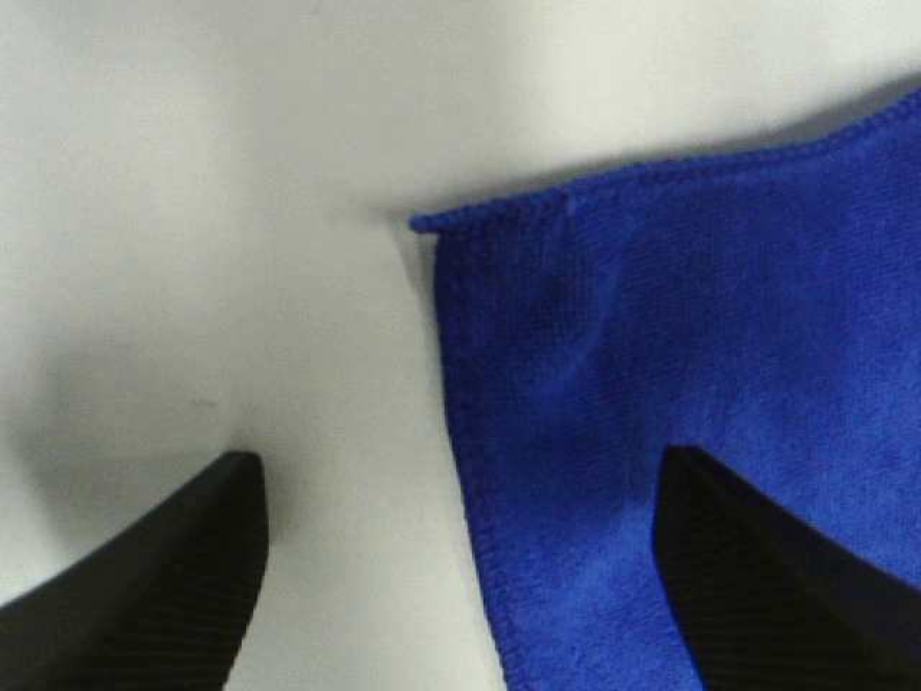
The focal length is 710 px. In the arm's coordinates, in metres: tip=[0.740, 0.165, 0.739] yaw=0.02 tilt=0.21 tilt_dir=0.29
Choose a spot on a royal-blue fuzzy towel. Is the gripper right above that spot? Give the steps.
Royal-blue fuzzy towel: at (721, 303)
Spot straight below the gripper: (445, 469)
Offset right in the image ≈ 0.052 m
Offset up in the image ≈ 0.030 m
Image right, in the arm's axes = (cos(yaw), sin(yaw)) = (cos(0.02), sin(0.02)) = (1.000, 0.020)
Image up, in the arm's axes = (-sin(yaw), cos(yaw)) = (-0.020, 1.000)
Move = offset right · image right + offset up · image up = 0.052 · (1.000, 0.020) + 0.030 · (-0.020, 1.000) = (0.051, 0.031) m
Goal = tip + move = (0.740, 0.165) + (0.051, 0.031) = (0.791, 0.196) m
Length of the move = √(0.051² + 0.031²) = 0.060 m
Lined up (within 0.02 m)? 0.060 ≥ 0.02, so no
